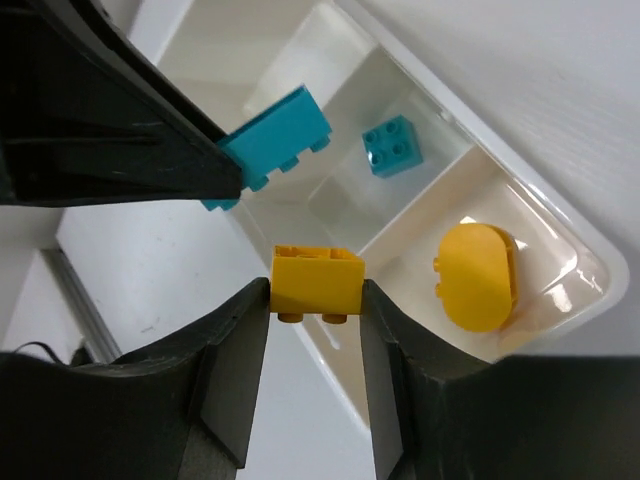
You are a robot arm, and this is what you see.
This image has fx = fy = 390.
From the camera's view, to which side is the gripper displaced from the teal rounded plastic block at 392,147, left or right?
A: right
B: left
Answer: B
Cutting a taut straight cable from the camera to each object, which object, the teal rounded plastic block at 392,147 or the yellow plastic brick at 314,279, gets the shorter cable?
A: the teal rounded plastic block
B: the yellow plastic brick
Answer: B
